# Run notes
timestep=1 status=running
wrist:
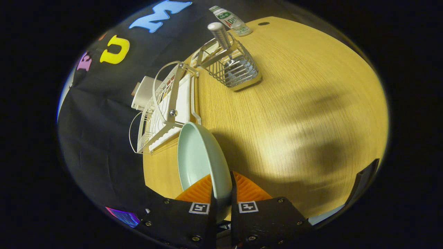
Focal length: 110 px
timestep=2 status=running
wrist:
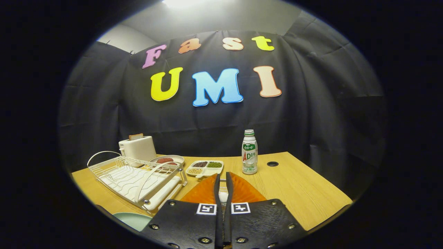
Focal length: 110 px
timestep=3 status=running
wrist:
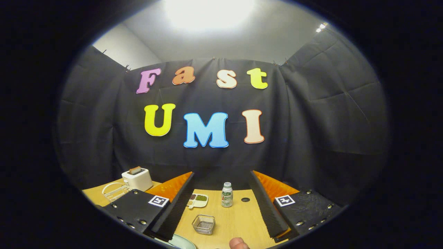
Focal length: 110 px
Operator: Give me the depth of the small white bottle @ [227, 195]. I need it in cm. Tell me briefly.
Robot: Roughly 47.1 cm.
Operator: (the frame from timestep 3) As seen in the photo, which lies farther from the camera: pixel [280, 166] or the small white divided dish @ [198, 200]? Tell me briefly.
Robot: I'd go with pixel [280, 166].
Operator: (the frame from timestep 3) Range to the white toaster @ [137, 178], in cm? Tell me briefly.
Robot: Roughly 47.2 cm from the viewpoint.
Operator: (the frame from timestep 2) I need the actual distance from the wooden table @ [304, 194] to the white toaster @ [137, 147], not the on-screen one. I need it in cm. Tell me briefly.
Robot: Looks like 72.9 cm.
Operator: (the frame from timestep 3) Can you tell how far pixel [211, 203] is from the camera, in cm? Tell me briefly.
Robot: That's 52.5 cm.
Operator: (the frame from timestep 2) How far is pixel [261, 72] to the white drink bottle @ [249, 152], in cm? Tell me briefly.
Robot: About 67.0 cm apart.
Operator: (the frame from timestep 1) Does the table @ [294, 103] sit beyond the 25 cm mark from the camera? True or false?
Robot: false
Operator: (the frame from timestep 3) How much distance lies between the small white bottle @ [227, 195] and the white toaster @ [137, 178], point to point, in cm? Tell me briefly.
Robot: That's roughly 54.5 cm.
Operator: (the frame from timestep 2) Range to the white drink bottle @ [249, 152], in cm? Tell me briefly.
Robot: That's 39.5 cm.
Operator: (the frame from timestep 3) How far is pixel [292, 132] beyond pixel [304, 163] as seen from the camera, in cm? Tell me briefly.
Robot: My estimate is 15.3 cm.
